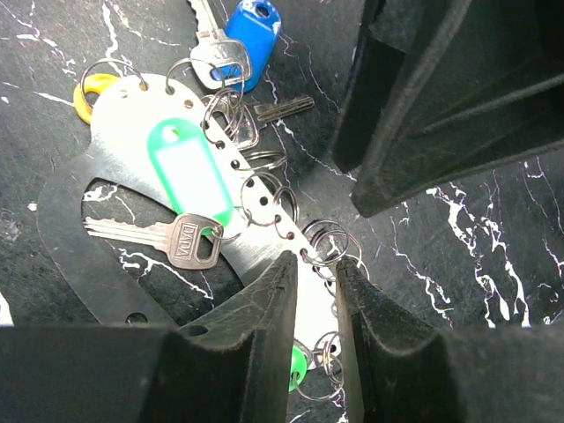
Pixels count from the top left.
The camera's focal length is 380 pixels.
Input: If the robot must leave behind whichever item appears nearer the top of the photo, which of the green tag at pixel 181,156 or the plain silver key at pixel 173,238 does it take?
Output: The plain silver key
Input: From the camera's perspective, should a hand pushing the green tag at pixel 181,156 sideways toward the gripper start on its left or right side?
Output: Left
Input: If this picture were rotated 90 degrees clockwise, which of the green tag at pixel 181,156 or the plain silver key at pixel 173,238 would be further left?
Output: The plain silver key
